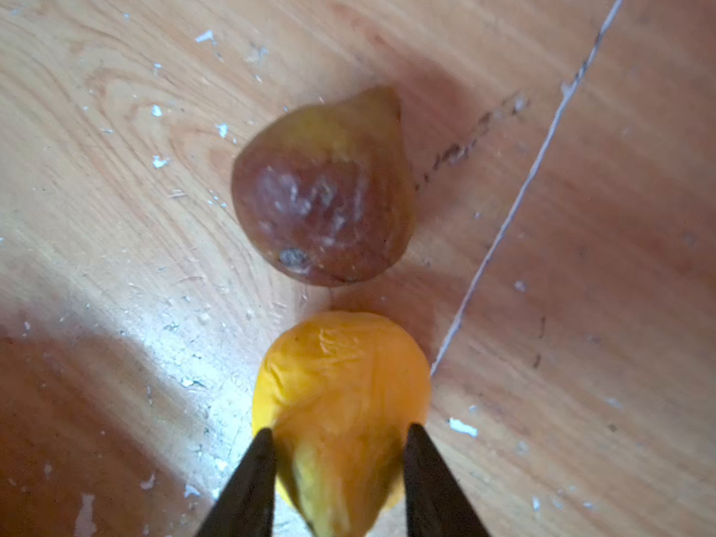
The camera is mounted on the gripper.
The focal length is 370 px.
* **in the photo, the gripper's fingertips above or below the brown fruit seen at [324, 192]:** below
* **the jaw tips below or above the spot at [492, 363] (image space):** below
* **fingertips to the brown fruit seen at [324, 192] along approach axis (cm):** 2
